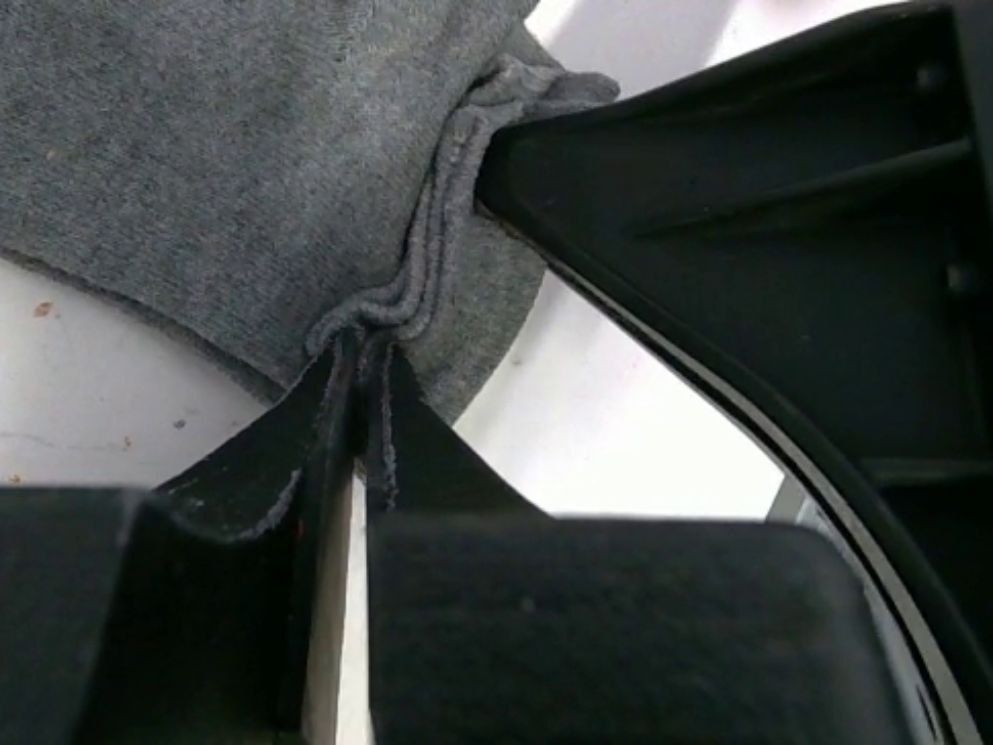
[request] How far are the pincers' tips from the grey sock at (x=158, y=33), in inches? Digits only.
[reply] 2.6
